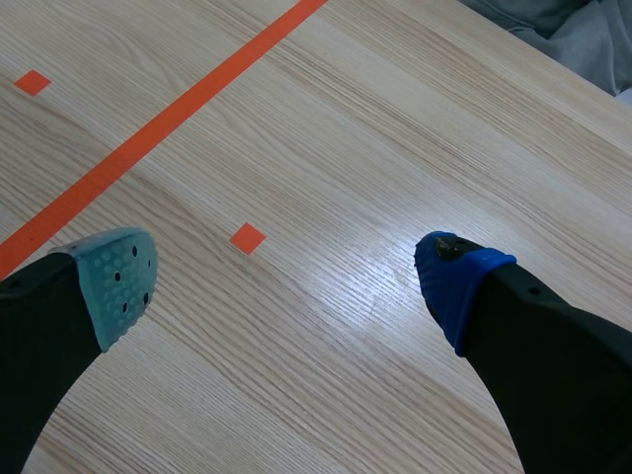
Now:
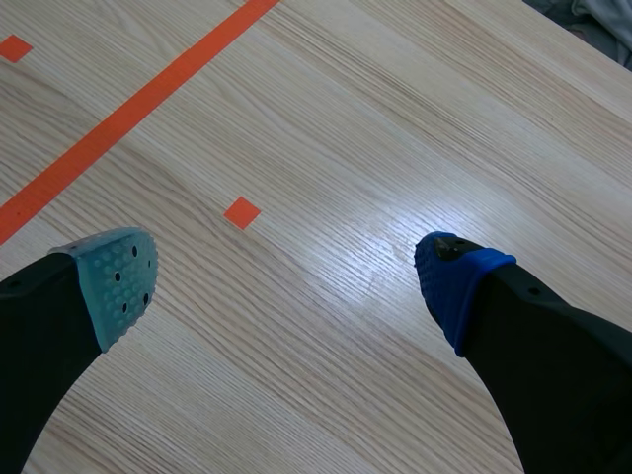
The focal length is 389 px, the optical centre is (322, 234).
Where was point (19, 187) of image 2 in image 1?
[33, 213]
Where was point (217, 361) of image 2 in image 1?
[222, 386]
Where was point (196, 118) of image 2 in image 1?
[203, 147]
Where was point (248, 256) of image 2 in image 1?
[253, 281]
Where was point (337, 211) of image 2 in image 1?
[339, 237]
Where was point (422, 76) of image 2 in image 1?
[420, 107]
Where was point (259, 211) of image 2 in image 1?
[263, 237]
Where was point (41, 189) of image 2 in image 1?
[54, 215]
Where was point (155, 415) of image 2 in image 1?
[159, 439]
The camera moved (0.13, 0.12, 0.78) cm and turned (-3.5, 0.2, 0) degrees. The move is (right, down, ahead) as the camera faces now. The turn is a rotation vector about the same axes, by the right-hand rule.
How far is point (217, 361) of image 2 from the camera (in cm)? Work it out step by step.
Same point in image 1: (222, 386)
Lens distortion: small
With the camera's turn undone = (222, 386) rotated by (3.5, -0.2, 0) degrees = (223, 359)
Parallax in x = 223 - 217 = 6 px, too small to triangulate
Estimated depth ~ 25.0 cm
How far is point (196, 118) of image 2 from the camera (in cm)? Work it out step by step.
Same point in image 1: (203, 147)
Lens distortion: small
With the camera's turn undone = (203, 147) rotated by (3.5, -0.2, 0) degrees = (200, 122)
Parallax in x = 200 - 196 = 4 px, too small to triangulate
Estimated depth ~ 30.5 cm
